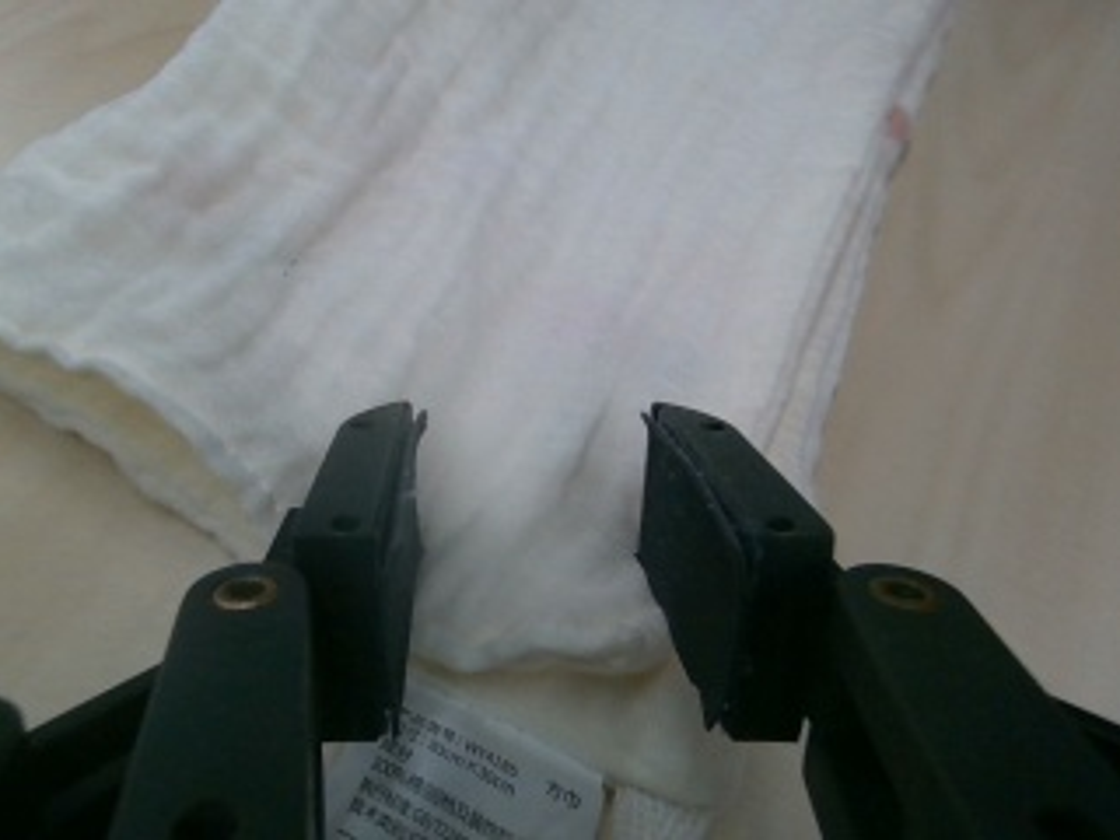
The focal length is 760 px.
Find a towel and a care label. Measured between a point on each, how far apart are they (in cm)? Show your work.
Towel: at (505, 211), depth ≈ 12.6 cm
Care label: at (460, 778), depth ≈ 8.0 cm
Gap across the image ≈ 7.3 cm
Depth gap = 12.6 - 8.0 = 4.6 cm
Total distance = sqrt(gap across the image^2 + depth gap^2) = sqrt(7.3^2 + 4.6^2) = 8.6 cm
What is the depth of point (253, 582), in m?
0.069
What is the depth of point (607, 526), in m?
0.095
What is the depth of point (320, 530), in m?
0.071
